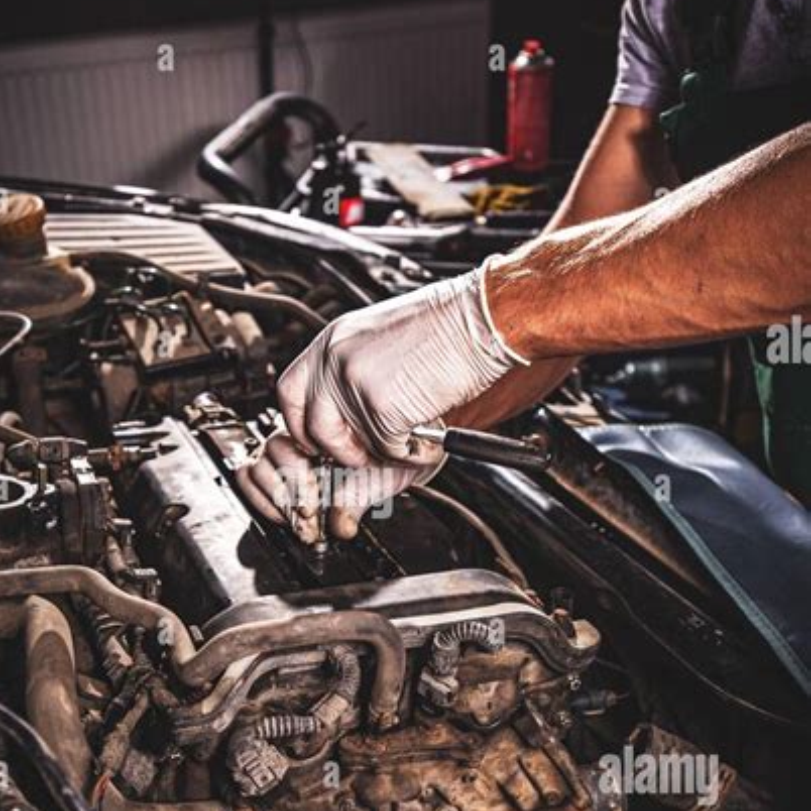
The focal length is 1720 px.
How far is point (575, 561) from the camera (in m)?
1.28
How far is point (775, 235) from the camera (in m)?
1.04
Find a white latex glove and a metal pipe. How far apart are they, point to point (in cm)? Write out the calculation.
White latex glove: at (376, 404), depth ≈ 116.3 cm
Metal pipe: at (178, 632), depth ≈ 111.3 cm
Difference in the image plane ≈ 20.0 cm
Depth difference = 116.3 - 111.3 = 5.0 cm
Total distance = √(difference in the image plane² + depth difference²) = √(20.0² + 5.0²) = 20.6 cm
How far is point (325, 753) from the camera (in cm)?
111.0
